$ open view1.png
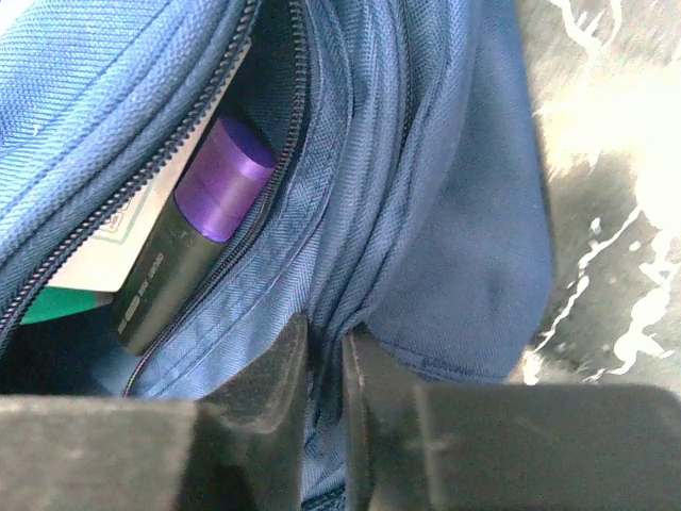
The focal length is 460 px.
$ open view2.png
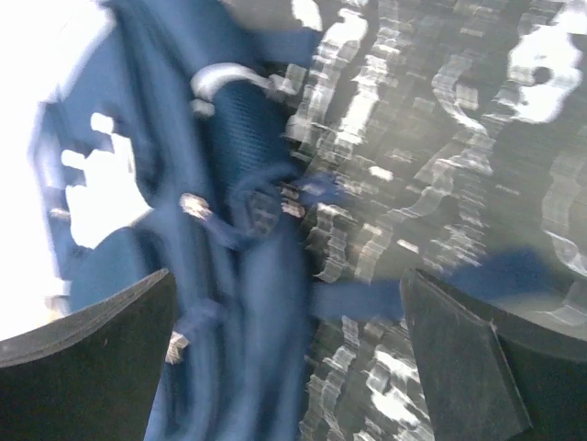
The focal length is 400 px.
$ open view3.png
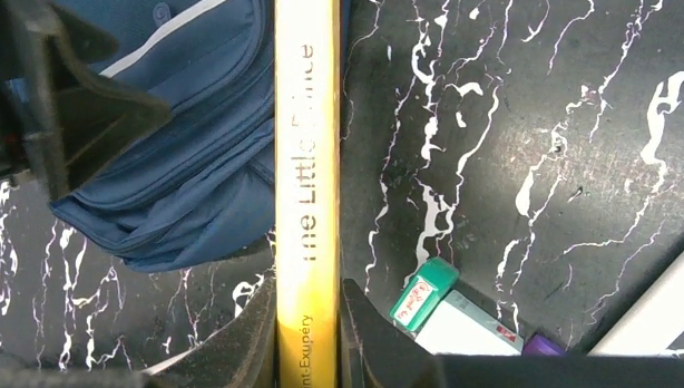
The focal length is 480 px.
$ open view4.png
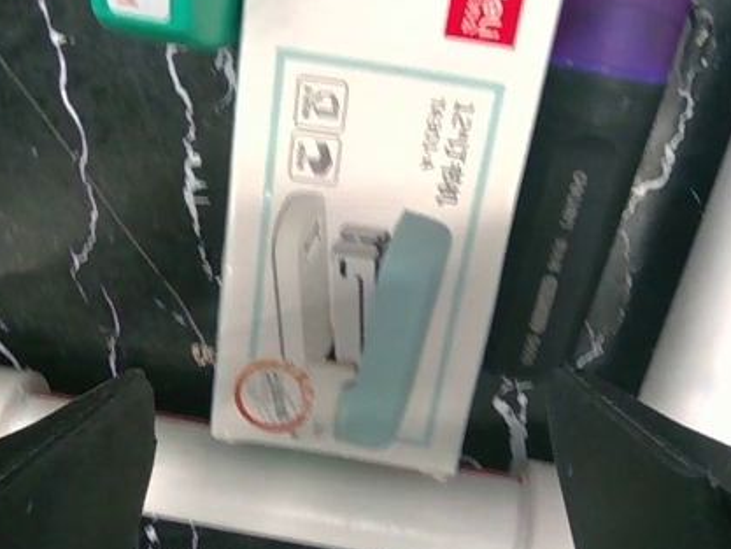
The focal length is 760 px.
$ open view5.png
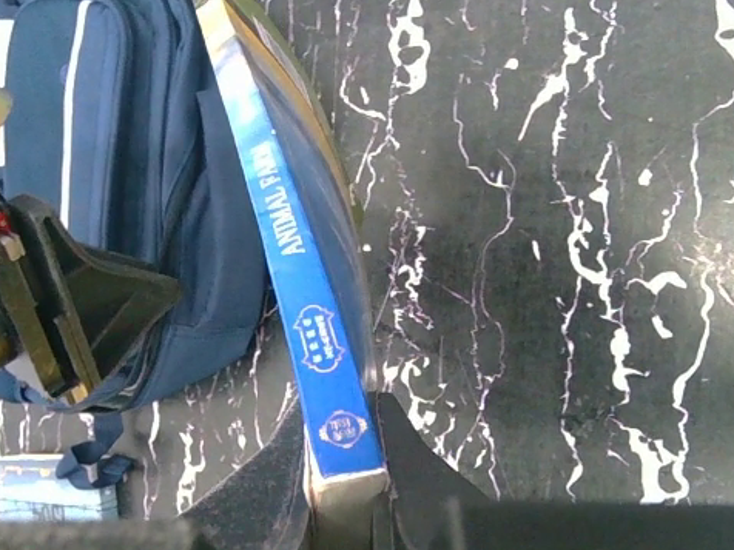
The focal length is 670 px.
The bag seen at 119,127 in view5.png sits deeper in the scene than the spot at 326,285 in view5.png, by 291 millimeters.
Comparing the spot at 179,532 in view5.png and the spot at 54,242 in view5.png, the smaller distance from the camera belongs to the spot at 179,532 in view5.png.
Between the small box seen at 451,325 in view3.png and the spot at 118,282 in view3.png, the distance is 316 millimeters.
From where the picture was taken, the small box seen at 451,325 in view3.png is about 294 millimeters away.
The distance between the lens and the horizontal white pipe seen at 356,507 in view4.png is 184 millimeters.
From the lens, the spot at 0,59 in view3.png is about 198 millimeters away.
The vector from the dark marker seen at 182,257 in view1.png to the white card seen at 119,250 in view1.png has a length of 20 millimeters.
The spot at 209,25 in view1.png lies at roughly 92 millimeters from the camera.
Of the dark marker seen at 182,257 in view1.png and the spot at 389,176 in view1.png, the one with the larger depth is the dark marker seen at 182,257 in view1.png.
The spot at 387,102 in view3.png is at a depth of 346 millimeters.
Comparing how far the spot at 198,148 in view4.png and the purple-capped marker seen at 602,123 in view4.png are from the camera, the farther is the spot at 198,148 in view4.png.
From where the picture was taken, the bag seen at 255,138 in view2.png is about 269 millimeters away.
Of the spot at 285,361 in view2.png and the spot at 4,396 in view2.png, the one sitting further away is the spot at 285,361 in view2.png.
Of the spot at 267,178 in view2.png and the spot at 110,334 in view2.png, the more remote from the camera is the spot at 267,178 in view2.png.
